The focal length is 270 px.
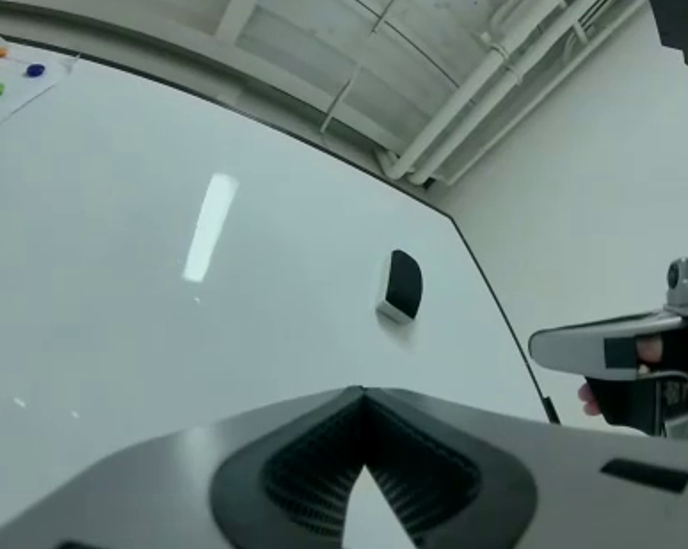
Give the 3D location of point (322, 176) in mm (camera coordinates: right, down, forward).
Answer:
(-40, -177, 467)

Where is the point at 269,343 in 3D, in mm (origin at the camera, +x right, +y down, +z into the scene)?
(-67, 62, 235)

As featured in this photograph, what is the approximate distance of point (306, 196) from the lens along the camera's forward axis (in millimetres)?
402

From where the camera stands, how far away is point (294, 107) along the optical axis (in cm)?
145.3

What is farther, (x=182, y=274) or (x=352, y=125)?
(x=352, y=125)

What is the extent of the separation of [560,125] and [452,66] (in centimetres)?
78.6

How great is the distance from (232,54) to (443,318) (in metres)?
1.456

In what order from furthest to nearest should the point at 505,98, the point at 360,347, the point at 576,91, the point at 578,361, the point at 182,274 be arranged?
the point at 505,98
the point at 576,91
the point at 360,347
the point at 182,274
the point at 578,361

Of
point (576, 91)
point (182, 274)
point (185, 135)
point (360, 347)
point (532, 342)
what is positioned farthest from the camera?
point (576, 91)

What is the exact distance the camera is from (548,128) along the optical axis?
4.125ft

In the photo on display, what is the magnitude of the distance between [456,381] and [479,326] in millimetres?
182

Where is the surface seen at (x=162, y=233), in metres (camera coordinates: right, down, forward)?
(-0.174, -0.038, 0.231)

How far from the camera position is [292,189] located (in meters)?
0.392

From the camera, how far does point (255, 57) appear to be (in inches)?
41.55

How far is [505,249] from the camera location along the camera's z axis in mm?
1409

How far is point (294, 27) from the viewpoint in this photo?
1100 millimetres

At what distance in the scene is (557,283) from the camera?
1.146 meters

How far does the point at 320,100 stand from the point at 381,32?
543mm

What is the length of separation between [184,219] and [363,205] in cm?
32.1

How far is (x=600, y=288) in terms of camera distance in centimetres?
96.9

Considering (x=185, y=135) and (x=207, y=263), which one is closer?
(x=207, y=263)

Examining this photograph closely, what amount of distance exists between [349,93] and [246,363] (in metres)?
1.731

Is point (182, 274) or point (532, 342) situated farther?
point (182, 274)
